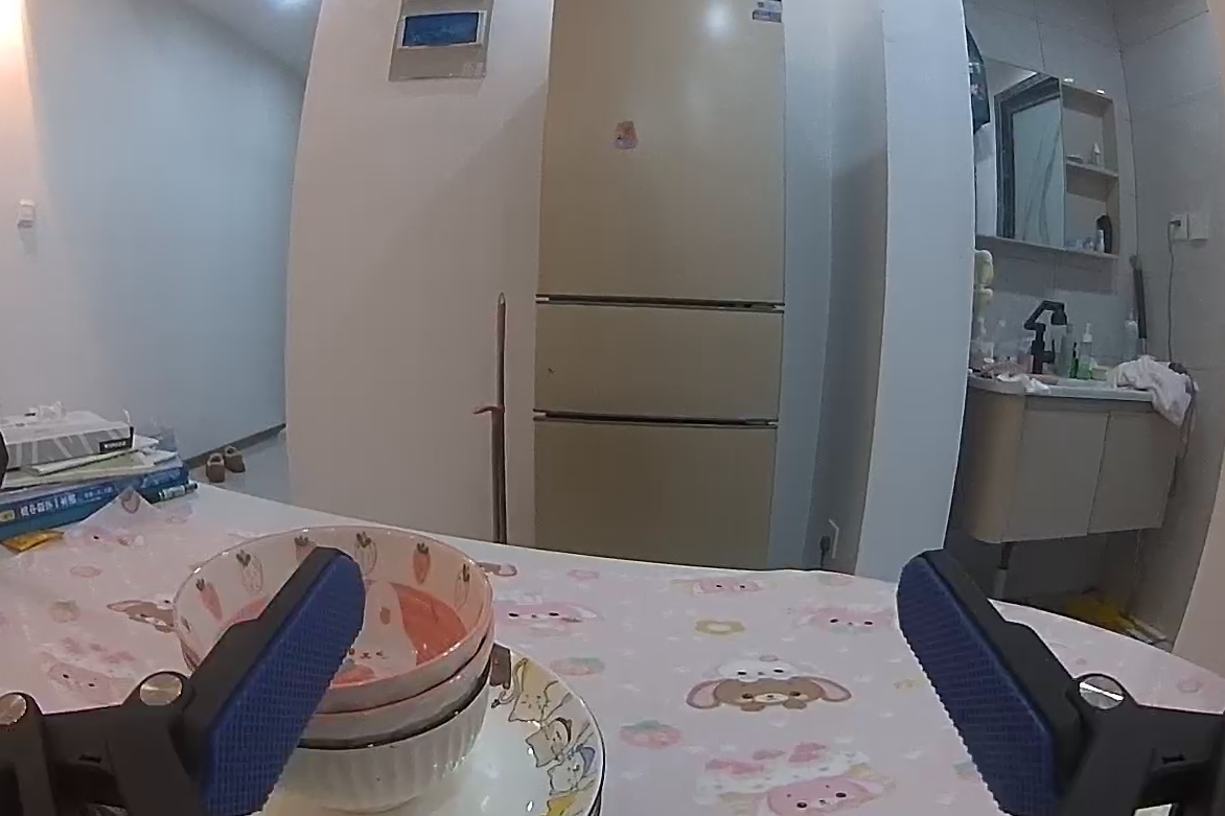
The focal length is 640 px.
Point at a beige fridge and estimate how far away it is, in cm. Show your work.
Pixel: (660, 300)
Edge pixels: (539, 255), (783, 262)
Size in the image = sqrt((783 - 539)^2 + (262 - 255)^2) = 244 px
True size ≈ 51.3 cm
Distance from the camera = focal length * true size / size in the image = 640 * 51.3 / 244 = 134.6 cm
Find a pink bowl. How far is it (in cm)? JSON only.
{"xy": [426, 626], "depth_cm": 25.1}
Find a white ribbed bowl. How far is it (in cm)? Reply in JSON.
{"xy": [380, 776], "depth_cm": 16.7}
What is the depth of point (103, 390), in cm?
213.2
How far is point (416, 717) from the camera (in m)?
0.172
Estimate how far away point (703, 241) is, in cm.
131.7
